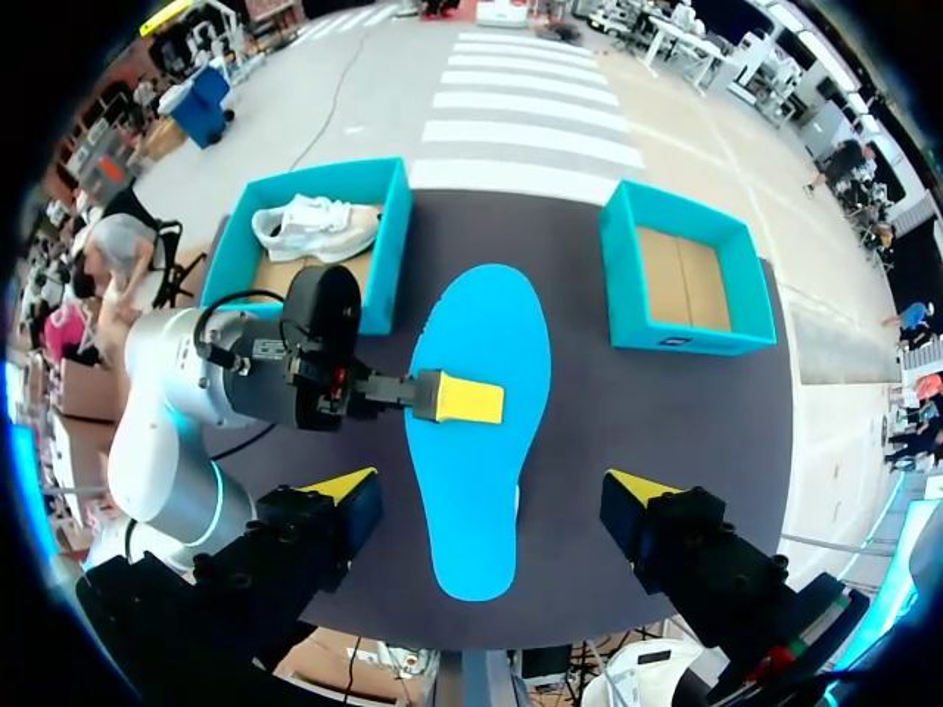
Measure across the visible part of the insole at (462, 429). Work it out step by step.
True size ≈ 7.6 cm
Edges: (405, 418), (531, 442)
Apparent size = √((531 - 405)² + (442 - 418)²) = 128 px
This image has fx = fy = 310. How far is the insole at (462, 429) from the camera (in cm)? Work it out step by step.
Depth = focal length × true size / apparent size = 310 × 7.6 / 128 = 18.4 cm
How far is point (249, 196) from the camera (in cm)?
42.9
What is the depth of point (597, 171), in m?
0.630
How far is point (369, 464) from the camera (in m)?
0.492
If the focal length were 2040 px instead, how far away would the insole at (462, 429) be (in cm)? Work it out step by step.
Depth = focal length × true size / apparent size = 2040 × 7.6 / 128 = 121.1 cm
